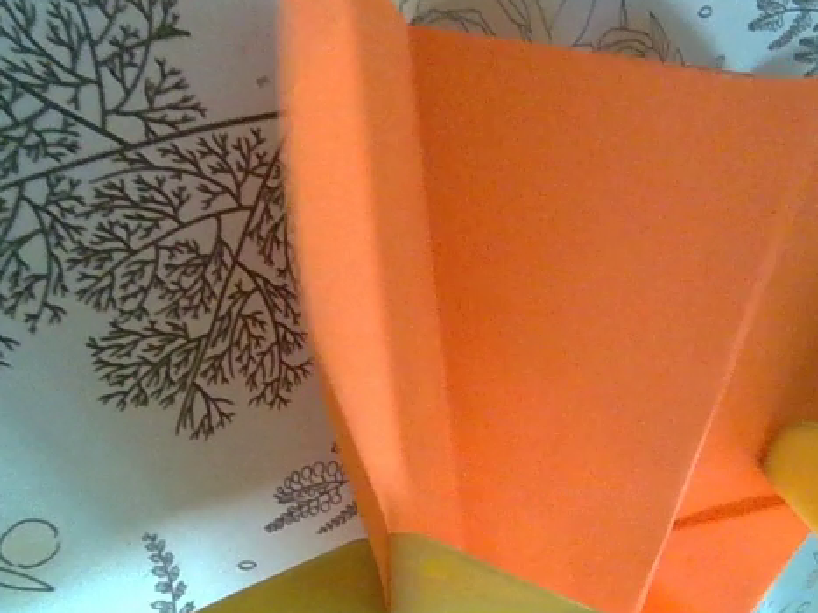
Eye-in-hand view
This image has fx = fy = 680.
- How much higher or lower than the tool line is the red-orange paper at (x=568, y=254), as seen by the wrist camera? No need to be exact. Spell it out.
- up by one inch
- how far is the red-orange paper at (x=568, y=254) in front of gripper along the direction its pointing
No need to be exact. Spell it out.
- two inches
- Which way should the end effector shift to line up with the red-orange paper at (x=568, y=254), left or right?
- right
